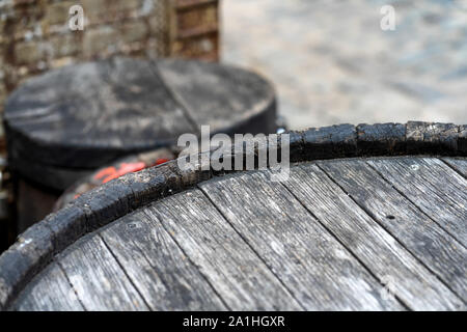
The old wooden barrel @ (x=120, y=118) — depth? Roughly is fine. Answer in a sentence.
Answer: From where the picture was taken, the old wooden barrel @ (x=120, y=118) is about 218 cm away.
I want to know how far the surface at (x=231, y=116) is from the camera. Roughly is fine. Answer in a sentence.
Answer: The distance between the lens and the surface at (x=231, y=116) is 220 cm.
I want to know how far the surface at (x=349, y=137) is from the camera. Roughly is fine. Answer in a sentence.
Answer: The camera is separated from the surface at (x=349, y=137) by 145 cm.
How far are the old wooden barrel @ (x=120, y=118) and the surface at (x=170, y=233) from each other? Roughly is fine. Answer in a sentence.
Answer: distance from the old wooden barrel @ (x=120, y=118) to the surface at (x=170, y=233) is roughly 89 cm
